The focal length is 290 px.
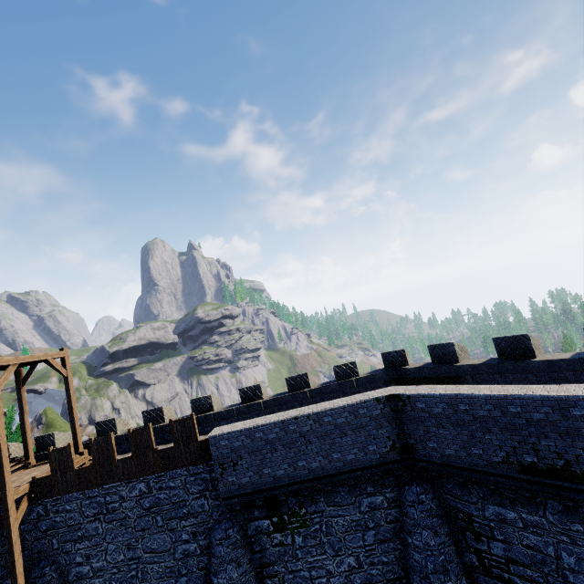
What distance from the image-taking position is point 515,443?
9188 millimetres

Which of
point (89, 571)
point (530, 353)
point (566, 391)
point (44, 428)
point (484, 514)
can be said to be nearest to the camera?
point (566, 391)

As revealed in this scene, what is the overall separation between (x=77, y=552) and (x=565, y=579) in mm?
18804

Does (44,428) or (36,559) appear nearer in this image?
(36,559)

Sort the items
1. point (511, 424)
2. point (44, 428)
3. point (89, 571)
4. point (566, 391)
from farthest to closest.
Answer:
point (44, 428), point (89, 571), point (511, 424), point (566, 391)

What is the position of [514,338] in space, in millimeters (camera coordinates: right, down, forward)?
(9488, 2007, 12469)

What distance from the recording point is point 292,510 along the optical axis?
12609mm

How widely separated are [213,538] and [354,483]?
642 centimetres

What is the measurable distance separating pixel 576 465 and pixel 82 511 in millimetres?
18952

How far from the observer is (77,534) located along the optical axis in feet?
43.4

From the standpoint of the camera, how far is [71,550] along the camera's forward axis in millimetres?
13188

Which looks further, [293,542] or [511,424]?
[293,542]

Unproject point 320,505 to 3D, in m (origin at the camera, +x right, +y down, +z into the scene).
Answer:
(1.23, 9.18, 12.53)

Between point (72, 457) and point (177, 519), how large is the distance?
18.5 feet

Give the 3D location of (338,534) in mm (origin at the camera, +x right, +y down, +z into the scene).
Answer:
(1990, 10261, 12367)

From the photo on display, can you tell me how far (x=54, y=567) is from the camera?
13.0 metres

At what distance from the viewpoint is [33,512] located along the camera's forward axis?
13.5 m

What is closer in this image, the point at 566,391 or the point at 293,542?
the point at 566,391

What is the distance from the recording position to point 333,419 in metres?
12.4

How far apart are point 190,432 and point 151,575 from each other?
6.28 m

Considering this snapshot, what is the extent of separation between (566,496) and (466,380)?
5592mm

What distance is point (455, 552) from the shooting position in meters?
11.0

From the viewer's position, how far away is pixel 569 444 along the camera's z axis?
822 centimetres
